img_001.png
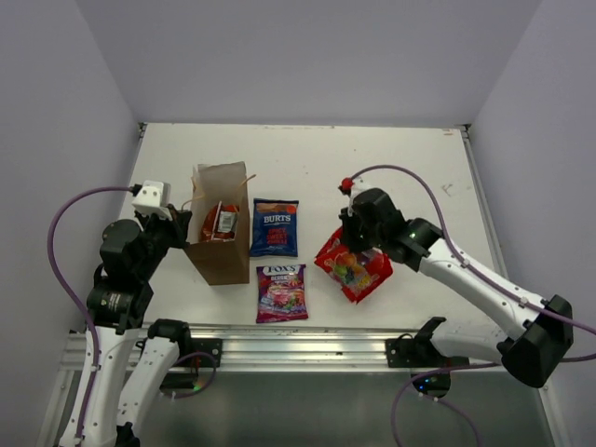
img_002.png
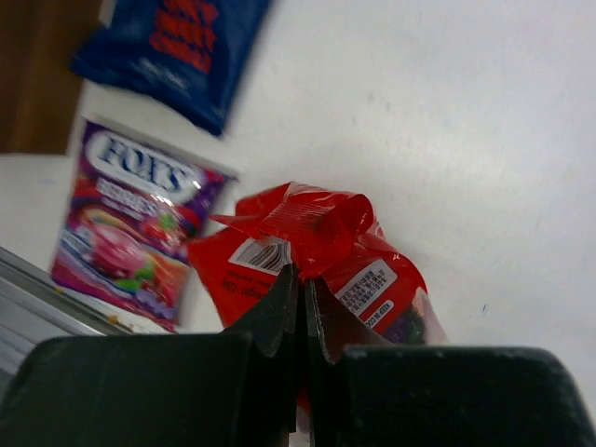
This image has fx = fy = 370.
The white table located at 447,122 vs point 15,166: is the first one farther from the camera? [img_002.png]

no

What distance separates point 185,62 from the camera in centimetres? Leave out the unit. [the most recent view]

28.1

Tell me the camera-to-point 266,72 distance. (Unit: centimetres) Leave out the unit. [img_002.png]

28.4

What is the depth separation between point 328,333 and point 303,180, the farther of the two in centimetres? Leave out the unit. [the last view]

21.2

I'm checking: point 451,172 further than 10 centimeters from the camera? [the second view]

yes

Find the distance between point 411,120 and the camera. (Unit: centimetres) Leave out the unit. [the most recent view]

27.1

